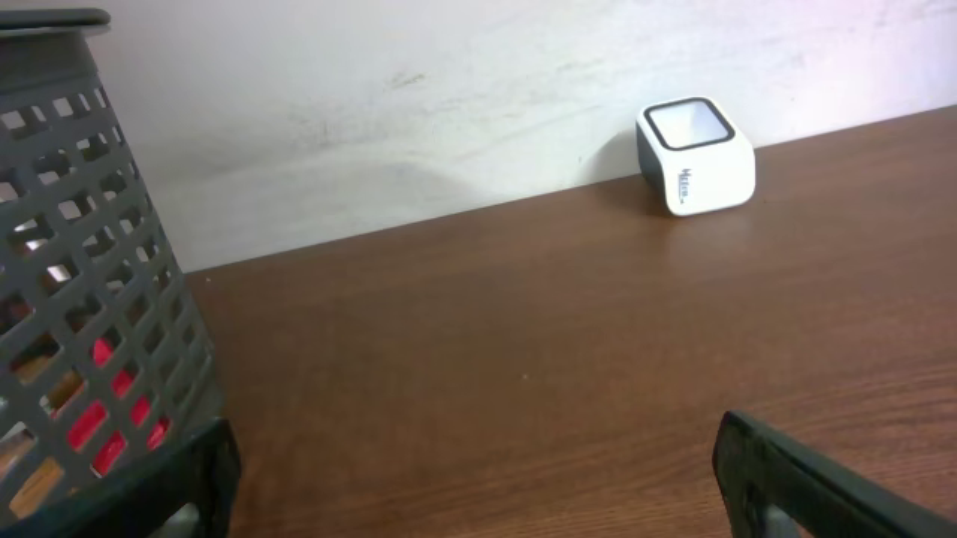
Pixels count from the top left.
need to line the fingers up with the grey basket at (97,307), which way, left or right? left
Tell me whether the jaws would still fall short of the grey basket at (97,307) once pushed 70 millimetres along their axis. yes
